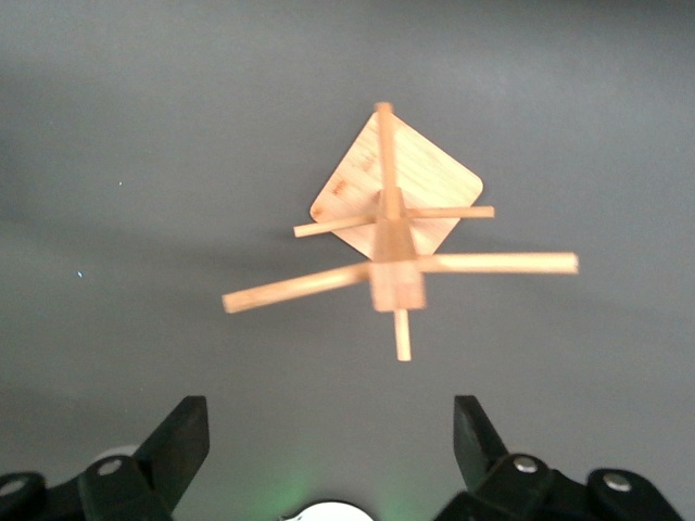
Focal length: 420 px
Along the camera's viewing axis, pixel (87, 176) is 56cm out.
Along the camera's viewing axis, pixel (199, 289) is 59cm out.
Along the camera's viewing axis, the rack at (395, 244) is 24cm out.
